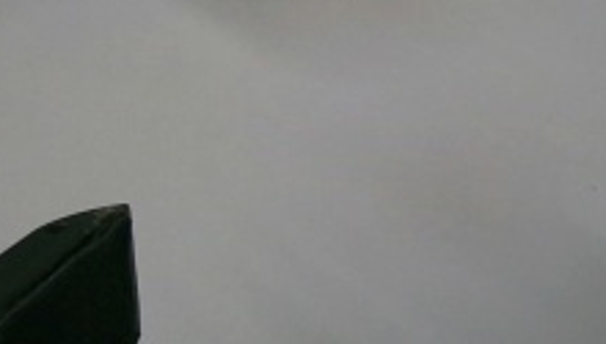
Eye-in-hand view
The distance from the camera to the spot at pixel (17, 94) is 29 cm.
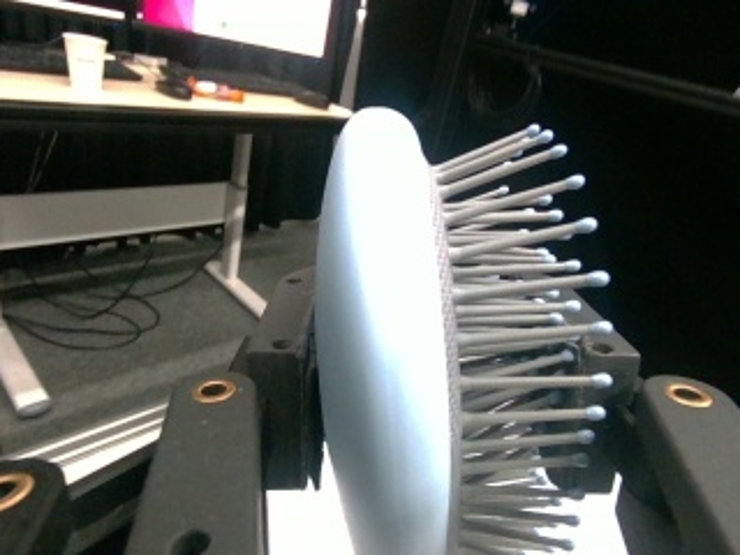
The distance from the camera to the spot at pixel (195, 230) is 209 cm.
